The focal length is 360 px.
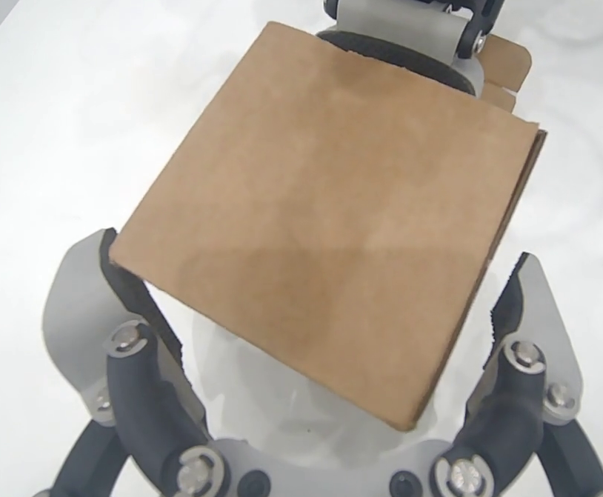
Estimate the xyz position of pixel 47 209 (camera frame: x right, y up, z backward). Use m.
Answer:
(-0.131, 0.020, -0.191)

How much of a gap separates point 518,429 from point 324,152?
75mm

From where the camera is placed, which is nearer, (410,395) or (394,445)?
(410,395)

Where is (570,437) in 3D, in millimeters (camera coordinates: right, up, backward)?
(58, -41, -70)

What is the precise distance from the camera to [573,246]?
0.478 ft

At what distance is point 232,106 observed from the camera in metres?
0.100

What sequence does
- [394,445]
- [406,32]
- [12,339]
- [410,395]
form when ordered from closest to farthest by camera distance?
1. [410,395]
2. [406,32]
3. [394,445]
4. [12,339]

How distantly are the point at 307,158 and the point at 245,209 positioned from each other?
0.021 m

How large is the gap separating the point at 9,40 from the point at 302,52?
24.8 cm

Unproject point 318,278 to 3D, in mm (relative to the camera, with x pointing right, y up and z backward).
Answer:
(4, -7, -85)

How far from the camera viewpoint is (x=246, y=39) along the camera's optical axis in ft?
0.667

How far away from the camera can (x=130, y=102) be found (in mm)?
203

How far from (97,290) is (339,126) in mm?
72

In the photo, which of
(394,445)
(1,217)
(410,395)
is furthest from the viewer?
(1,217)

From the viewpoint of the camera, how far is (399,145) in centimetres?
9.0

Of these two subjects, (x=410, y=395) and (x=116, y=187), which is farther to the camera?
(x=116, y=187)

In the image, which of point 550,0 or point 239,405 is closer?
point 239,405

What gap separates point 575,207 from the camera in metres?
0.150

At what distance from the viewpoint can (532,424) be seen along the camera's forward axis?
0.213 feet

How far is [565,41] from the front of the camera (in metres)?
0.173

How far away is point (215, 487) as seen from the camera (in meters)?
0.058

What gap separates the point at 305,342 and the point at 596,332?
13.5 cm

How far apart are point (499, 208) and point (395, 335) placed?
0.040 metres
